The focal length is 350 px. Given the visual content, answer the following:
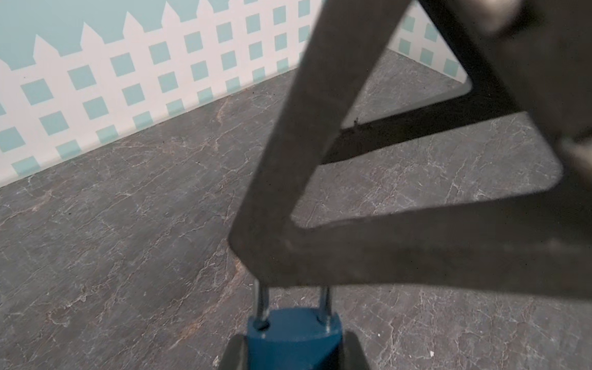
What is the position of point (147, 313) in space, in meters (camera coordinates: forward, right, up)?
(0.352, -0.150, -0.119)

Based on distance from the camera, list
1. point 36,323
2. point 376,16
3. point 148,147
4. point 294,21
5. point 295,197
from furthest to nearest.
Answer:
point 294,21 → point 148,147 → point 36,323 → point 295,197 → point 376,16

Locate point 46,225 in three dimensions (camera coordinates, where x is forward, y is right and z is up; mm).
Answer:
(428, -313, -45)

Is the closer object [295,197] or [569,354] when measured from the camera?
[295,197]

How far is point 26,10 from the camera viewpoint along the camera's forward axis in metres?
0.42

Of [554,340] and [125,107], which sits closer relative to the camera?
[554,340]

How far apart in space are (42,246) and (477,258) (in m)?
0.48

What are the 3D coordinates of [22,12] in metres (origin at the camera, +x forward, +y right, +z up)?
(0.420, -0.352, 0.208)

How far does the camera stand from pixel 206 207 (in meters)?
0.45

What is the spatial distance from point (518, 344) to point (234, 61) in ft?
1.88

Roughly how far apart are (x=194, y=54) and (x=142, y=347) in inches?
17.36

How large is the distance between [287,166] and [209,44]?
1.979ft

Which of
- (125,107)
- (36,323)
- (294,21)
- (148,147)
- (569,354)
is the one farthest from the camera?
(294,21)

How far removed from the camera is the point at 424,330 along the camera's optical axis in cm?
33.9

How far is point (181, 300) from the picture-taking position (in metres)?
0.36

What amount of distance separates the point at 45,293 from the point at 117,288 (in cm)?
7.6

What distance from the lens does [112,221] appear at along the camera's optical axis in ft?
1.42

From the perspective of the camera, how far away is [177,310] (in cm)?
35.5

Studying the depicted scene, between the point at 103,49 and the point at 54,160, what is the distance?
0.19m

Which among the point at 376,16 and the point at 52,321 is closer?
the point at 376,16

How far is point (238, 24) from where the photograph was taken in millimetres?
609

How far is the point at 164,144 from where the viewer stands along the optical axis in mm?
530

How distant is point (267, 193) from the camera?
67mm
